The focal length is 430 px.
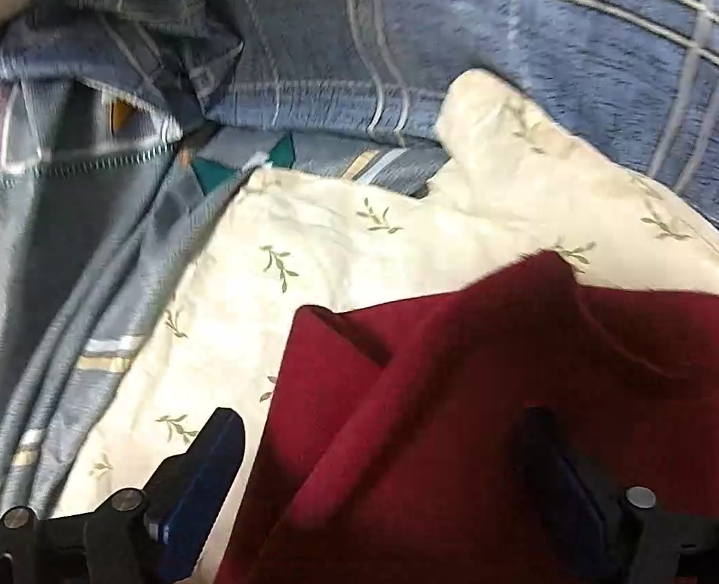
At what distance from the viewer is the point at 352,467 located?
9.3 cm

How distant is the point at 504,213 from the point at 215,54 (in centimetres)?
17.3

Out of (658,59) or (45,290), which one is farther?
(45,290)

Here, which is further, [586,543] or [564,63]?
[564,63]

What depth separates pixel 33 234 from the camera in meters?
0.160

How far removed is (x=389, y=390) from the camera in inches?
3.83

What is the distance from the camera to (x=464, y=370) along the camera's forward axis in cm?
10.2

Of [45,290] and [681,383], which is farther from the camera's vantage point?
[45,290]

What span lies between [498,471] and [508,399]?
0.73 inches

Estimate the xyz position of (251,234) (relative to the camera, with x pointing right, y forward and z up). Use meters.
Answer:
(-0.044, 0.170, 0.024)

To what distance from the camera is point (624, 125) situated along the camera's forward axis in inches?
4.86

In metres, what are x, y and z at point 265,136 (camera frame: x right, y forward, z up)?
(-0.049, 0.205, 0.080)

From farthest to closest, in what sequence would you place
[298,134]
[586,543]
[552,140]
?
[298,134] → [552,140] → [586,543]

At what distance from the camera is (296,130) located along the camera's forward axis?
0.662 ft

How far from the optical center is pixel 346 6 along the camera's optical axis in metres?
0.151

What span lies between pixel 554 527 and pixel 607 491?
1.6cm

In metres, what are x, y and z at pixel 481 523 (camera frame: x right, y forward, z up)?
(0.028, 0.085, -0.053)

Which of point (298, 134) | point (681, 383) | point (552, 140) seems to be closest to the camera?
point (681, 383)

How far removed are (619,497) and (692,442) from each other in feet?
0.139

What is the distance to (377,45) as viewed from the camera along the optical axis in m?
0.158

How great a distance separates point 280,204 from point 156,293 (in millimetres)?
65

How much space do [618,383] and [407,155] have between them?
12.4 cm

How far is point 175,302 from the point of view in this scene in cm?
16.4
